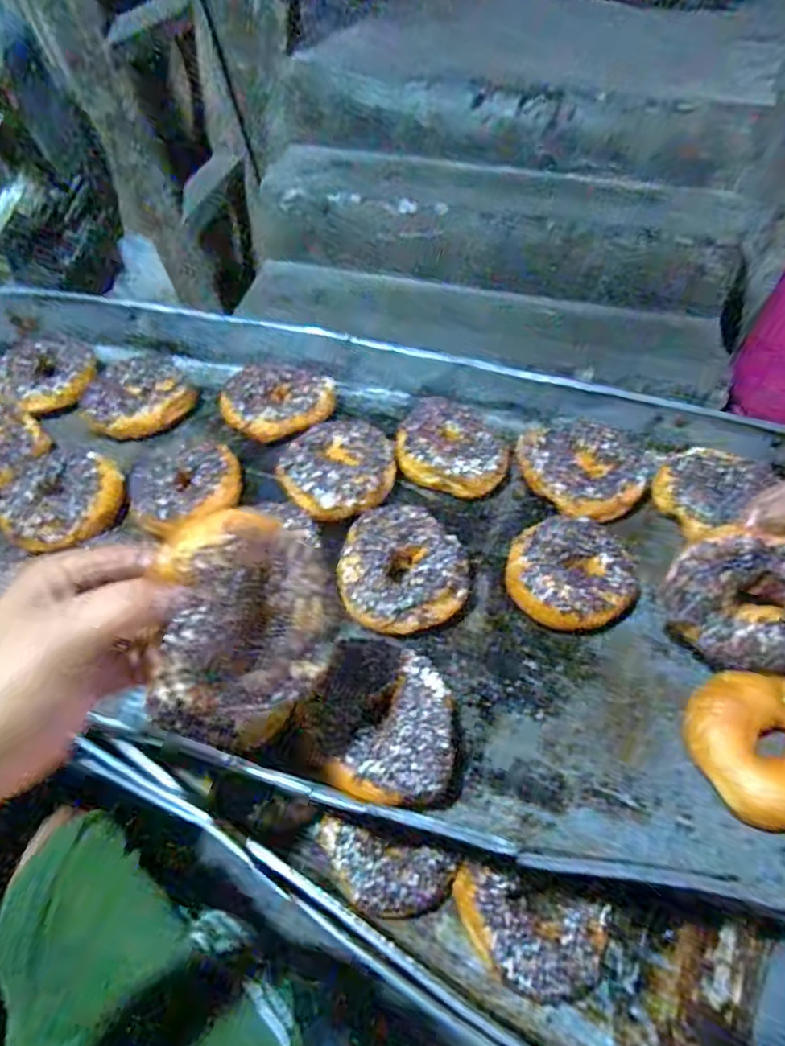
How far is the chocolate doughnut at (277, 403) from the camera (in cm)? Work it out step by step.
Edges: (218, 403), (336, 403)
Physical size ≈ 11.1 cm
Size in the image = 336 − 218 = 118 px
Focal length ≈ 620 px
Distance from the camera = focal length × physical size ÷ size in the image = 620 × 11.1 ÷ 118 = 58.3 cm
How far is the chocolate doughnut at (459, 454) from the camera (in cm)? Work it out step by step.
Edges: (395, 448), (509, 449)
Physical size ≈ 10.2 cm
Size in the image = √((509 − 395)² + (449 − 448)²) = 114 px
Distance from the camera = focal length × physical size ÷ size in the image = 620 × 10.2 ÷ 114 = 55.5 cm
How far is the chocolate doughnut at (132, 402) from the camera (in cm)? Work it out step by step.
Edges: (79, 401), (197, 400)
Physical size ≈ 11.5 cm
Size in the image = √((197 − 79)² + (401 − 400)²) = 118 px
Distance from the camera = focal length × physical size ÷ size in the image = 620 × 11.5 ÷ 118 = 60.4 cm
